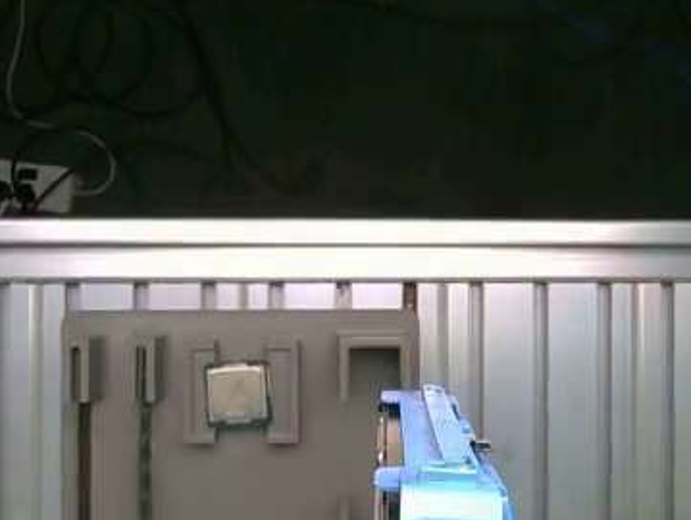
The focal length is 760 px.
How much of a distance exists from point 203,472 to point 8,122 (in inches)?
41.13

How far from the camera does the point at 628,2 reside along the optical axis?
1.292m

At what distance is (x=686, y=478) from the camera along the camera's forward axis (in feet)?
1.482

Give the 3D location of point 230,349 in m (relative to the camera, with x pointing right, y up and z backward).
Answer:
(-0.065, -0.051, -0.441)

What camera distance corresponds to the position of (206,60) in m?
1.301

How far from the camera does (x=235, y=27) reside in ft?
4.267

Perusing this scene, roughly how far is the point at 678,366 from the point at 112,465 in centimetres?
34.2

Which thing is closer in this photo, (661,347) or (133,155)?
(661,347)

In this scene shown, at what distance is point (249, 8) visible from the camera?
1300mm

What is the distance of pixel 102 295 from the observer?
45.4 cm

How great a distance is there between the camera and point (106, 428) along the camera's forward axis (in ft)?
1.458

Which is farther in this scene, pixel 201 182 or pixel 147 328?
pixel 201 182

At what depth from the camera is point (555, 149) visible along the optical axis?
1.295m

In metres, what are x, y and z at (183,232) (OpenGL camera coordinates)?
(-0.094, 0.016, -0.456)

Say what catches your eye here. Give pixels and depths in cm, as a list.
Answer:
- small chip (235, 395): 43.3 cm

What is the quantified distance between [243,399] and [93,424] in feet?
0.292

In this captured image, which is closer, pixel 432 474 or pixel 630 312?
pixel 432 474

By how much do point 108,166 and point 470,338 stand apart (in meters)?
0.986
